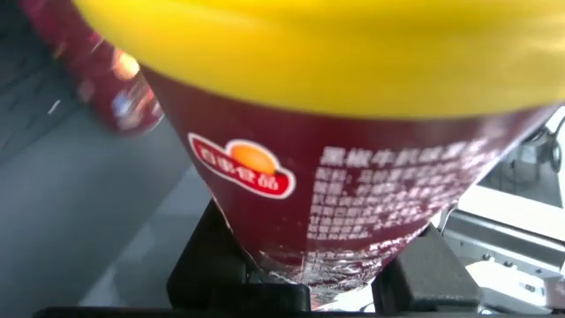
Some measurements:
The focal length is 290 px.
Q: which one closer to camera, pixel 184,199 or pixel 521,199?
A: Pixel 184,199.
Q: depth from camera for pixel 141,288
Give it in inches.
A: Around 7.9 inches.
Q: For pixel 101,246 and pixel 509,226, which is farther from the camera?
A: Pixel 509,226.
Q: Check whether the distance from the camera to pixel 73,152 exceeds 6 inches. (Y/N)
A: Y.
Q: What's the range from the camera to pixel 498,253? Give it in inches.
A: Around 14.6 inches.
Q: What distance separates pixel 184,199 from pixel 509,226? Give it in inches.
A: Around 15.5 inches.
